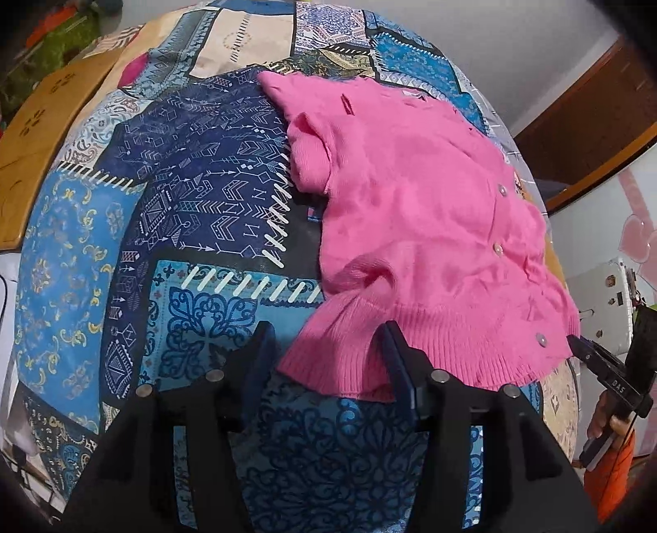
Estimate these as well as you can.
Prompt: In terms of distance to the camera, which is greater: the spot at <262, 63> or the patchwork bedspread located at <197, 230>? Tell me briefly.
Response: The spot at <262, 63>, it's more distant.

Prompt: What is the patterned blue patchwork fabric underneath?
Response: The patchwork fabric is underneath a pink knit garment.

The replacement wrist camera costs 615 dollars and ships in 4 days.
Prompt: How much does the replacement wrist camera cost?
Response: 615 dollars

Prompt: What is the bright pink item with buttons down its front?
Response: It is a short-sleeved knit top that looks like a small cardigan.

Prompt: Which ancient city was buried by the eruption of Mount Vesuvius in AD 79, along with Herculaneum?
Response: Pompeii

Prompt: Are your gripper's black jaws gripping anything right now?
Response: No, they look open and empty.

